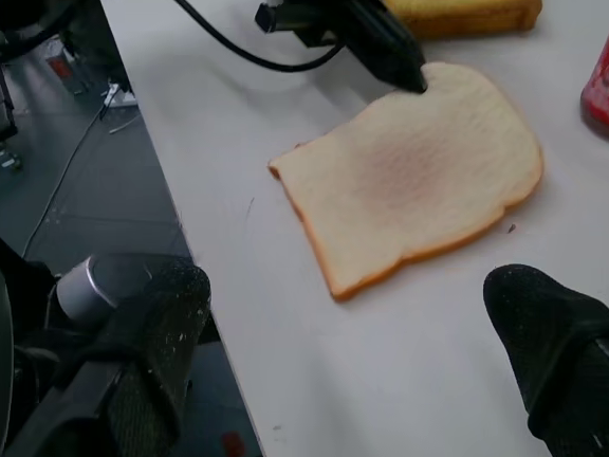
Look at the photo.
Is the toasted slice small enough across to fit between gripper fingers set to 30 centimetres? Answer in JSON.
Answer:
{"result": true}
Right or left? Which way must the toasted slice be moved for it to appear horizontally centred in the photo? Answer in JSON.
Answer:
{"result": "left"}
